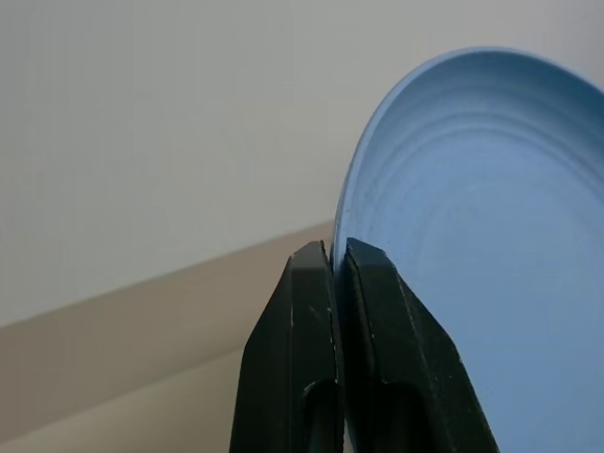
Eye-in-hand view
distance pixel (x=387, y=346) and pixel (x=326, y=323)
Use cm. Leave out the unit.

1.1

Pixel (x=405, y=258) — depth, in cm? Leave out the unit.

13.0

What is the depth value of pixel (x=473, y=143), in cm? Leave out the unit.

15.6

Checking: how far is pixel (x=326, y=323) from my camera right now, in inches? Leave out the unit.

2.7

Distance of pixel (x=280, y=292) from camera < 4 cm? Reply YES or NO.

NO

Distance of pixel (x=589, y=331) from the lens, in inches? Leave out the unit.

6.1

